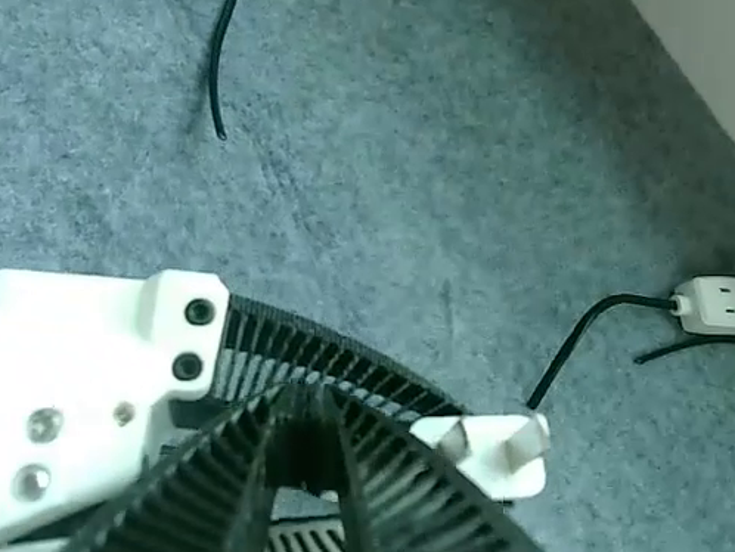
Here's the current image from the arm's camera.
(1) Compare the depth of point 384,456 and point 197,130; which is closer to the camera? Tell me briefly.
Solution: For point 384,456 versus point 197,130, closer to the camera is point 384,456.
(2) camera to point 508,470 distance pls
Tell me briefly.
Solution: The range from the camera to point 508,470 is 0.136 m.
(3) which of point 576,77 and point 352,96 does the camera see from farther away
Tell me briefly.
Solution: Of the pair point 576,77 and point 352,96, the one farther out is point 576,77.
(4) Depth check: which is nearer the camera, point 716,5 or point 418,207? Tell me briefly.
Solution: Measured from the camera, the closer of point 716,5 and point 418,207 is point 418,207.
(5) Judging from the image, how far is point 418,207 from point 508,470? Tell me briefly.
Solution: A straight line from point 418,207 to point 508,470 would be 0.222 m long.
